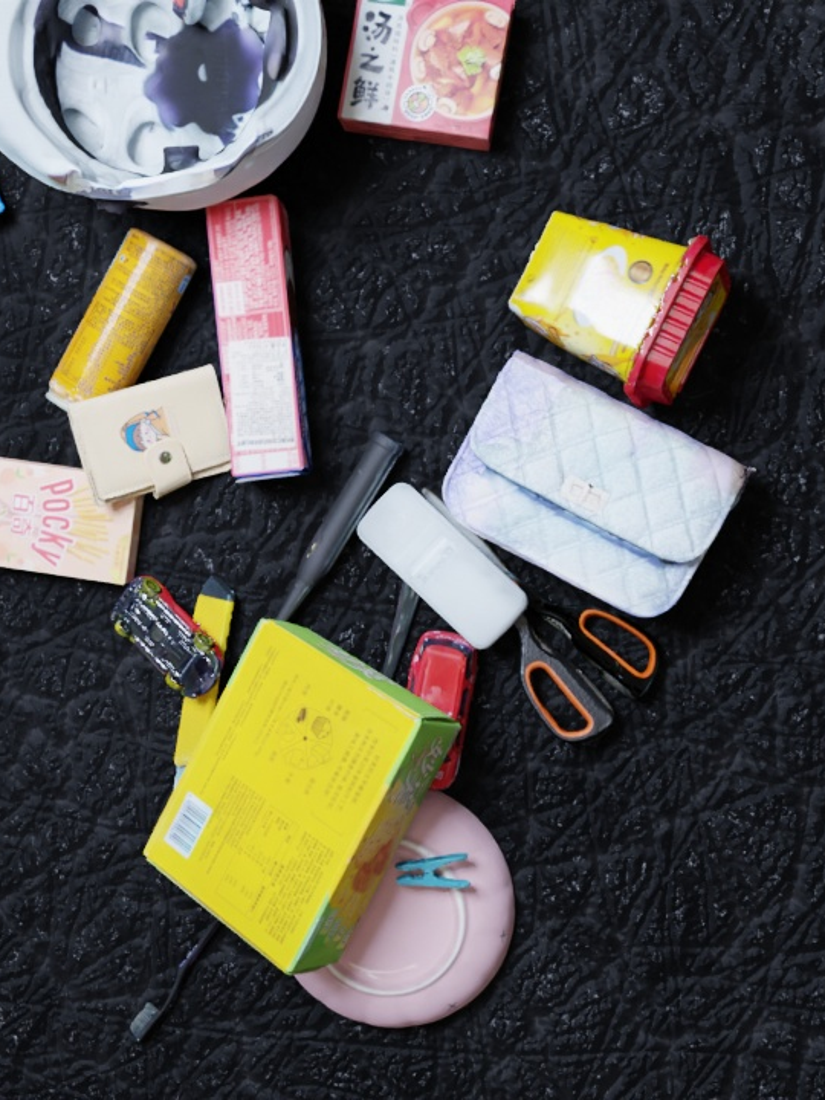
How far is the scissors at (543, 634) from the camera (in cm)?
105.2
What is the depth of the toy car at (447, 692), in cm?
105.1
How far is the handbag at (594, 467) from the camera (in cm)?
100.9
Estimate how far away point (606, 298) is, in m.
0.931
